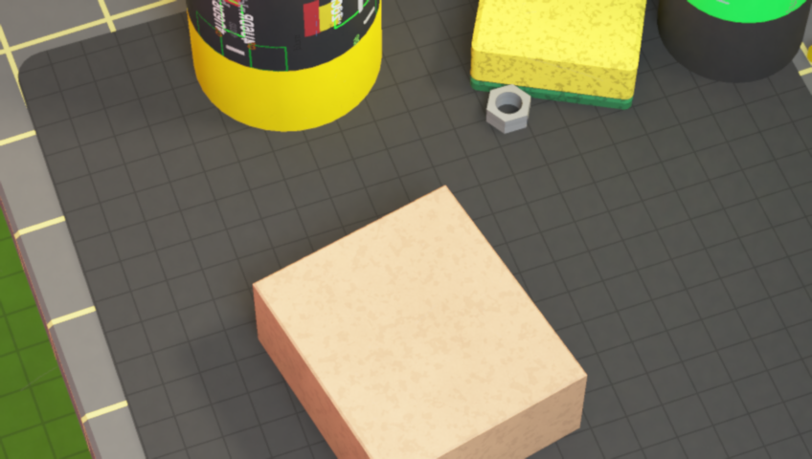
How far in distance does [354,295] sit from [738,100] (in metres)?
0.195

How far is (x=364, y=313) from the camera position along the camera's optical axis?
0.826 meters

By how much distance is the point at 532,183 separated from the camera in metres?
0.905

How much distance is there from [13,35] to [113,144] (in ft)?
0.229

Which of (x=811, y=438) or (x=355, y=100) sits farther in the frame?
(x=355, y=100)

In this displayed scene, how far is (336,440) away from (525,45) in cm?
18.0

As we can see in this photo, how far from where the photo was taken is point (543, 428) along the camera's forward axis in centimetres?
82.9

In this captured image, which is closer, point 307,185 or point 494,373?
point 494,373

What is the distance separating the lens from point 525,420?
2.669ft

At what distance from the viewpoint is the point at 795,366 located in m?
0.862

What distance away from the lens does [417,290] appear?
83.1 cm

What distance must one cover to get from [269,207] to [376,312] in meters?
0.092

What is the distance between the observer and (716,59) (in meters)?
0.920

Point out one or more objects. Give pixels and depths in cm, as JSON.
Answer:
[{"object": "box", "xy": [418, 343], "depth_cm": 81.9}]

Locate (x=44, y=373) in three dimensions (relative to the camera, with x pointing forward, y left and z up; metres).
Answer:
(1.850, 0.288, -0.115)

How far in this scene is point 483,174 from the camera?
90.7 cm

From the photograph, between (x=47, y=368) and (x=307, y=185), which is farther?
(x=47, y=368)

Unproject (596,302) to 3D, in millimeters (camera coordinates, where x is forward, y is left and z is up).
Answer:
(876, -72, -28)
